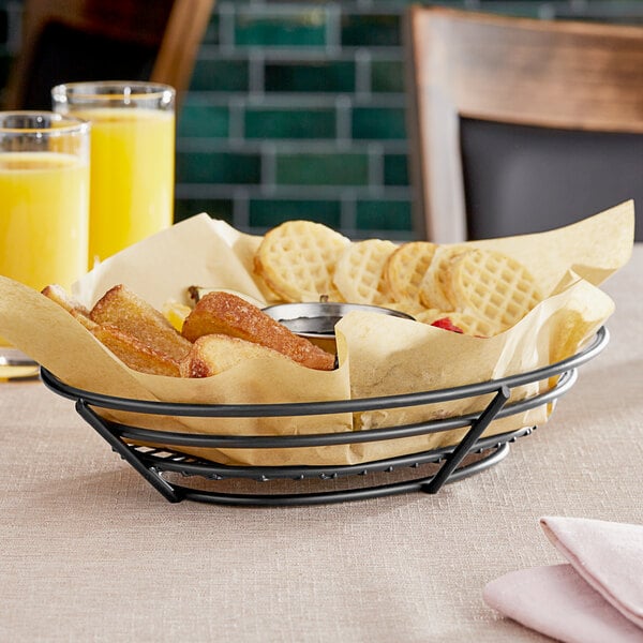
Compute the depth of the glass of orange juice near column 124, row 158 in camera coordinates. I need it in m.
I'd estimate 1.094 m.

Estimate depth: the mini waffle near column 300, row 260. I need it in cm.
88.8 cm from the camera.

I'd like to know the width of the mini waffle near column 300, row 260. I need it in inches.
My estimate is 1.6 in.

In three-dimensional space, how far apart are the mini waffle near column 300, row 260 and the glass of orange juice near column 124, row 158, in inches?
That's roughly 9.6 in.

